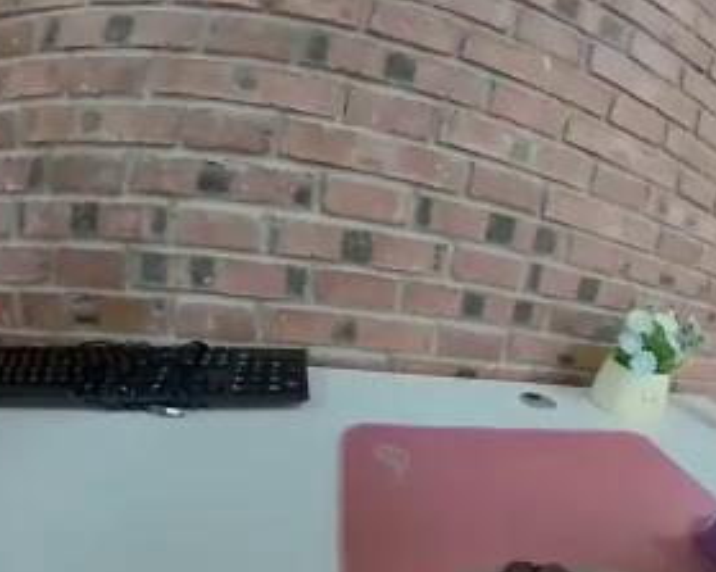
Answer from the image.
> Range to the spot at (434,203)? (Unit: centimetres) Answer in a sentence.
The range from the camera to the spot at (434,203) is 53.2 centimetres.
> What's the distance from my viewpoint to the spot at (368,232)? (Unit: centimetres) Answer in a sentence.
From the lens, the spot at (368,232) is about 53.7 centimetres away.
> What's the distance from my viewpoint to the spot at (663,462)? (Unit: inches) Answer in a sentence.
Measured from the camera, the spot at (663,462) is 12.8 inches away.
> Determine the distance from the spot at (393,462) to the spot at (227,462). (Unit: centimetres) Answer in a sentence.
The direct distance between the spot at (393,462) and the spot at (227,462) works out to 14.6 centimetres.
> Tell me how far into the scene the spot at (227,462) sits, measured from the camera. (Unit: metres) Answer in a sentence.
The spot at (227,462) is at a depth of 0.332 metres.
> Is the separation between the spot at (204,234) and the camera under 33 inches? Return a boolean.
True
